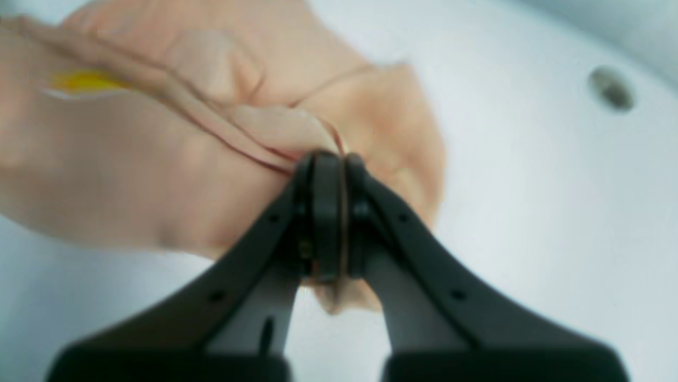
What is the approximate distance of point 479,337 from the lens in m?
0.05

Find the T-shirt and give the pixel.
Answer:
(156, 158)

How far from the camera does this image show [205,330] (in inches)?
1.96

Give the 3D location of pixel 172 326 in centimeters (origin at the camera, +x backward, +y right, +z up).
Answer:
(-5.1, -2.9, -2.3)

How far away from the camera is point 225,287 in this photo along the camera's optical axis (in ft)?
0.20

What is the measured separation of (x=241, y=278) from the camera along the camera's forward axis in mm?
63

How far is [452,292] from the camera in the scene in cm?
5.9

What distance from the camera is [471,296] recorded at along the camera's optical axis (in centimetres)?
5.8

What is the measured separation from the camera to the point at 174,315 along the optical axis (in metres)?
0.05

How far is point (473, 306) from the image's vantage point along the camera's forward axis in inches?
2.18
